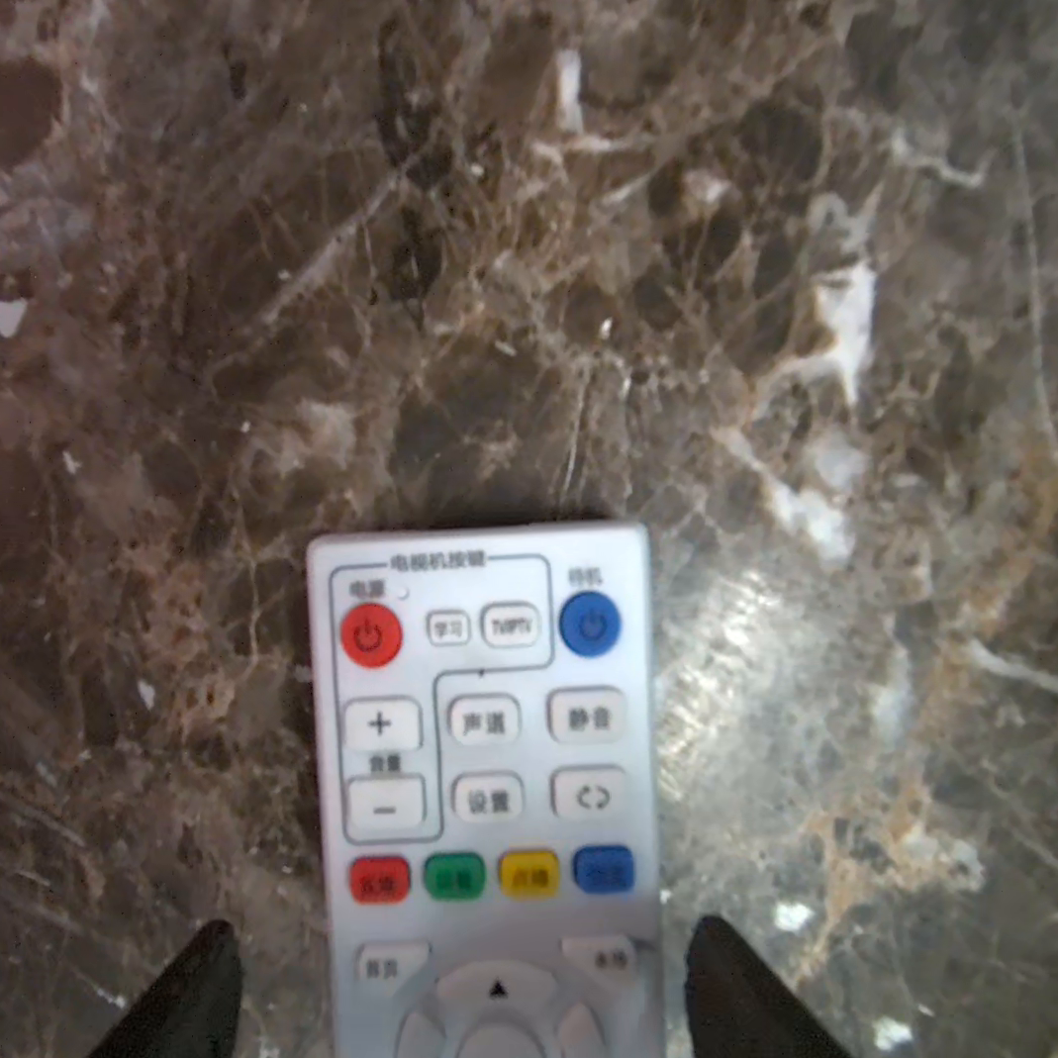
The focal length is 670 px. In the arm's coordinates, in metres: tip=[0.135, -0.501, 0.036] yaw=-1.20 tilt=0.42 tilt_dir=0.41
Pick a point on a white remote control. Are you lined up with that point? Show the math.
White remote control: at (488, 770)
Going straight down, the gripper lands at: (452, 944)
Offset right in the picture ~ 0.006 m
Offset up in the picture ~ 0.024 m
Picture right, in the arm's axes = (cos(yaw), sin(yaw)) = (cos(-1.20), sin(-1.20)) = (0.362, -0.932)
Picture up, in the arm's axes = (-sin(yaw), cos(yaw)) = (0.932, 0.362)
Move = offset right * picture right + offset up * picture up = 0.006 * (0.362, -0.932) + 0.024 * (0.932, 0.362) = (0.025, 0.003) m
Goal = tip + move = (0.135, -0.501) + (0.025, 0.003) = (0.160, -0.498) m
Length of the move = sqrt(0.025**2 + 0.003**2) = 0.025 m
Lined up (within 0.02 m)? 0.025 >= 0.02, so no
